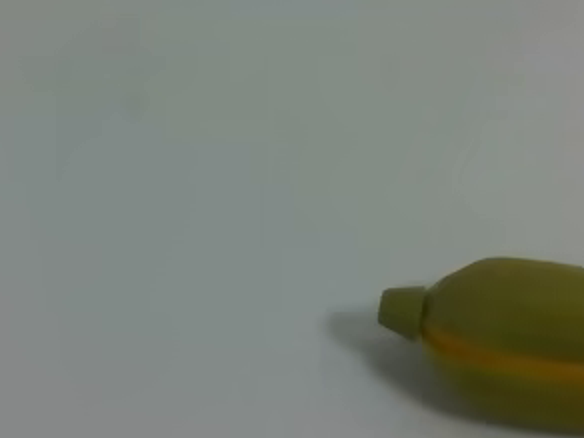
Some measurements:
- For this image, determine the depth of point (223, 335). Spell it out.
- Forty-two centimetres
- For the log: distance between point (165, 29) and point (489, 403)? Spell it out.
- Twenty-two centimetres
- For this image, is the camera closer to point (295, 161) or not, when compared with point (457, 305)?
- No
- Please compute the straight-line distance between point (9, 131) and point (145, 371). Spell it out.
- Twelve centimetres
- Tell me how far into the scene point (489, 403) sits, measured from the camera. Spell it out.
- Thirty-eight centimetres
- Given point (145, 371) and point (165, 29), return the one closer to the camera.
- Point (145, 371)
